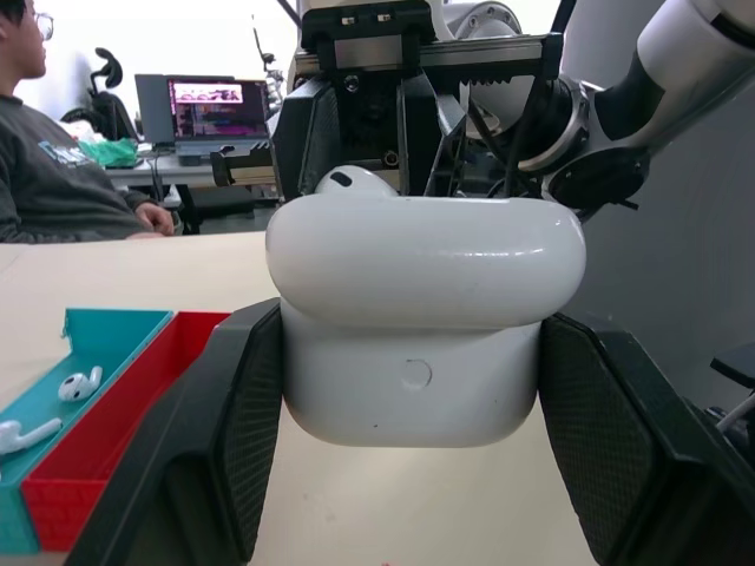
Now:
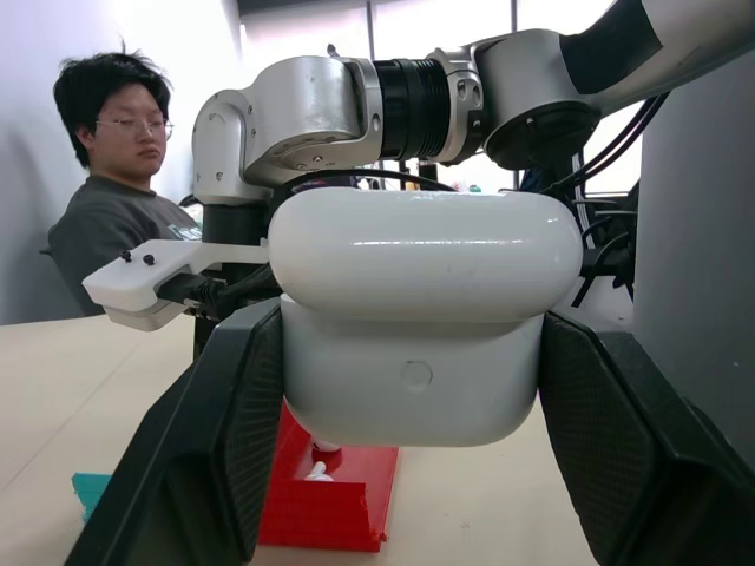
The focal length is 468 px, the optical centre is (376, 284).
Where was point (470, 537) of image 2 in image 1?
[355, 510]
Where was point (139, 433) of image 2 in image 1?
on the gripper
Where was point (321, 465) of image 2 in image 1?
hidden
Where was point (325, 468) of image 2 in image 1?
hidden
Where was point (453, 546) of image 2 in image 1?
[337, 521]
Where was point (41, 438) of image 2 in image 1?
out of view
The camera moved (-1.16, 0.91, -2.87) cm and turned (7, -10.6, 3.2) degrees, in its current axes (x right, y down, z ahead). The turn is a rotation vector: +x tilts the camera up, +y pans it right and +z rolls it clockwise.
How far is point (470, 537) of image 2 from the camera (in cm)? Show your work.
Same point in image 1: (355, 510)
Lens distortion: small
With the camera's turn undone = (355, 510) rotated by (-7, 10.6, -3.2) degrees = (459, 587)
Shift in y = 587 - 537 = 50 px
Pixels from centre = 587 - 284 = 303 px
Depth = (focal length × move down - pixels from centre × move ahead) / shift = (468 × 0.91 - 303 × (-2.87)) / 50 = (425.88 - (-869.61)) / 50 = 1295.49 / 50 = 25.9 cm
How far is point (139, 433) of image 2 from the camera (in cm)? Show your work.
Same point in image 1: it moves with the camera, so can't triangulate
Estimated depth ≈ 6.3 cm
